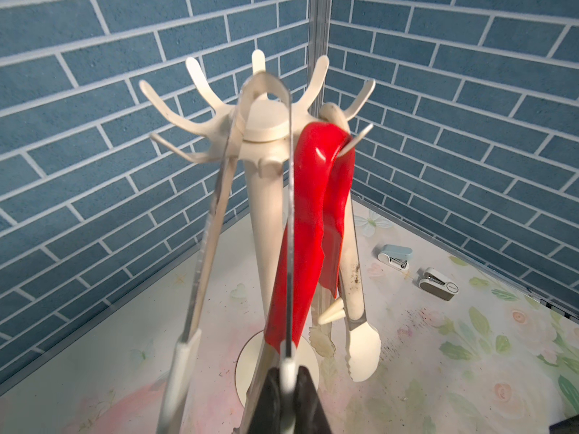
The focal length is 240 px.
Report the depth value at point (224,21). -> 425 millimetres
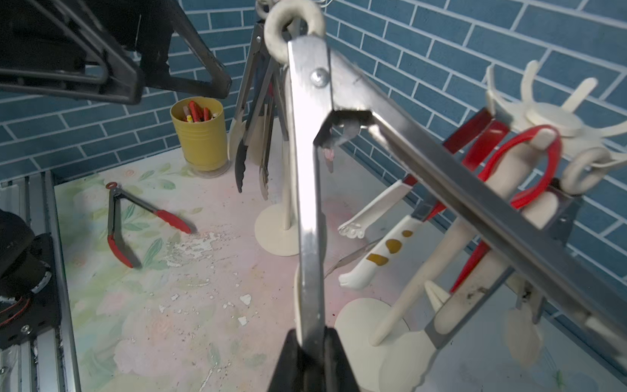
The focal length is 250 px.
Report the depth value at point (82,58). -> 119 millimetres
